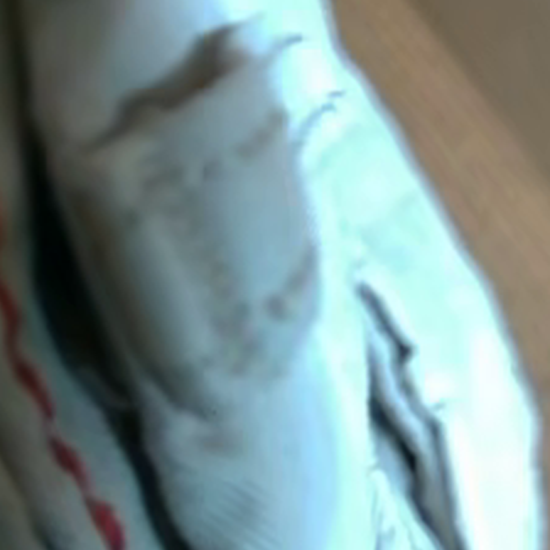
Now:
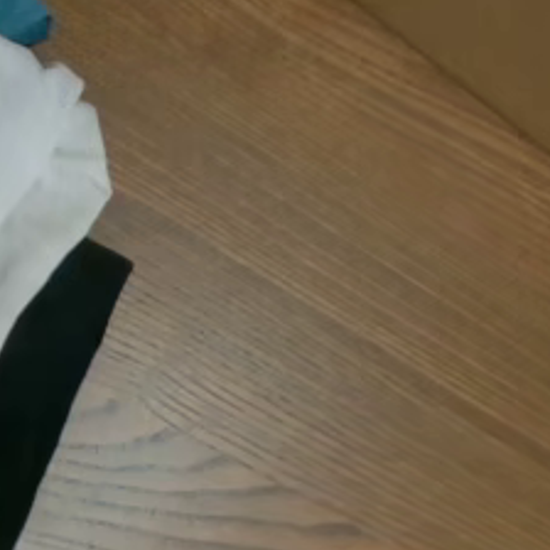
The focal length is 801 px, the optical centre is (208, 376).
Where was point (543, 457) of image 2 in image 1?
out of view
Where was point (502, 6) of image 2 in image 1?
out of view
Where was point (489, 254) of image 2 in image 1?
out of view
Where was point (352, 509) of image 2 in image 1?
out of view
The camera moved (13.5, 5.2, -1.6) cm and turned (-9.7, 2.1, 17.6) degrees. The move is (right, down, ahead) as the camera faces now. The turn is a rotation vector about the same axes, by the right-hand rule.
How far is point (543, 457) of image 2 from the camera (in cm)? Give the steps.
In image 1: out of view, so can't triangulate
Estimated depth: about 46.7 cm
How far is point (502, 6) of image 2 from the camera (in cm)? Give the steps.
In image 1: out of view, so can't triangulate
Estimated depth: about 39.7 cm
